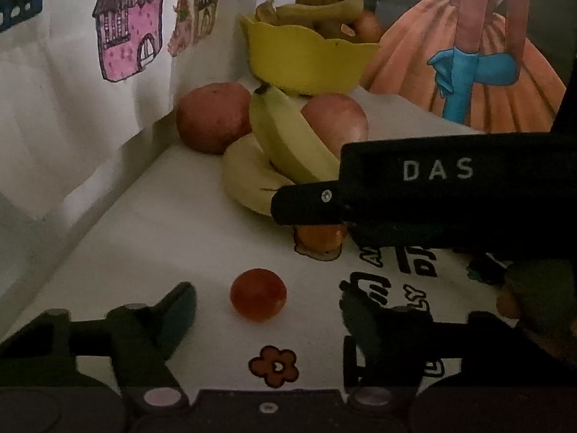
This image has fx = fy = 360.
Prompt: What does the small red-orange tomato-like fruit measure across? Give it in inches. Answer in JSON.
Response: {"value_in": 1}

Prompt: The blue bow vs the small red-orange tomato-like fruit, which is nearer the lens? Answer in JSON.
Response: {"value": "small red-orange tomato-like fruit"}

Prompt: Roughly how far is the small red-orange tomato-like fruit at x=258, y=295 from the blue bow at x=476, y=58 in the actual scene? Give it in inches. Answer in JSON.
Response: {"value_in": 35}

